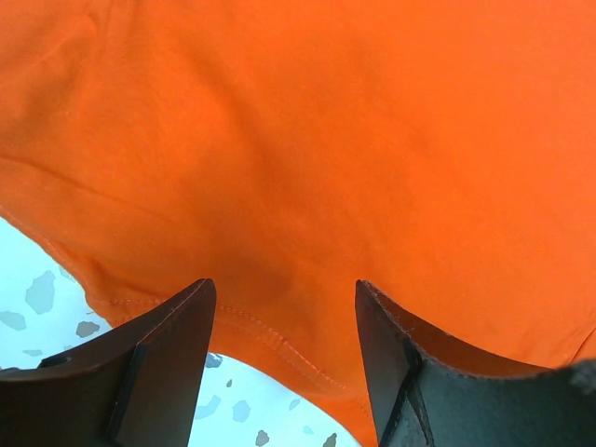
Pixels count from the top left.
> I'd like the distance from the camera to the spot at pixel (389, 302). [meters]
Roughly 0.12m.
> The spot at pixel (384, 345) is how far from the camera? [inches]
Roughly 4in.
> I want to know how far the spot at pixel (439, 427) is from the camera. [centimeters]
Roughly 6cm.
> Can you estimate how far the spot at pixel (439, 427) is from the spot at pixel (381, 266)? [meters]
Roughly 0.15m.
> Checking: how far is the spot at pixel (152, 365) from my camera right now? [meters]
Roughly 0.09m.
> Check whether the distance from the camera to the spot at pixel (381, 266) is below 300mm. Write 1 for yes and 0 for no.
1
